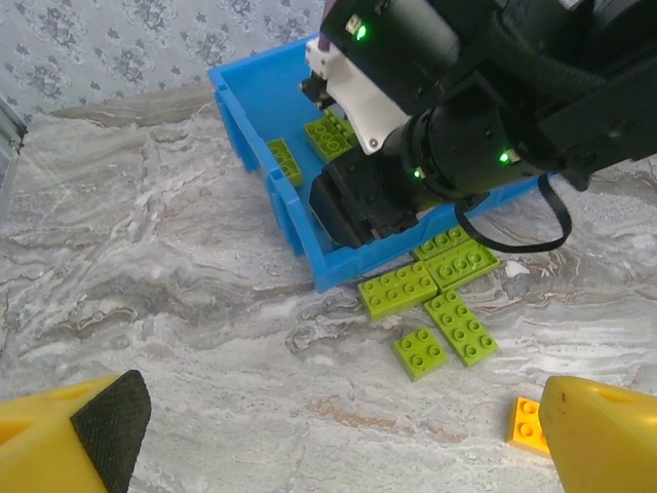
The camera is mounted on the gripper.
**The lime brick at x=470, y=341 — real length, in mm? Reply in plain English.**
Around 63 mm long.

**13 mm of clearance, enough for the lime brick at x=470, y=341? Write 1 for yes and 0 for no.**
0

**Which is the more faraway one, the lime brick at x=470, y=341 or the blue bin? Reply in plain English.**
It would be the blue bin.

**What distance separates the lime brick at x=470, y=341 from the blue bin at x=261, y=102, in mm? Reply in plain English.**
It comes to 328 mm.

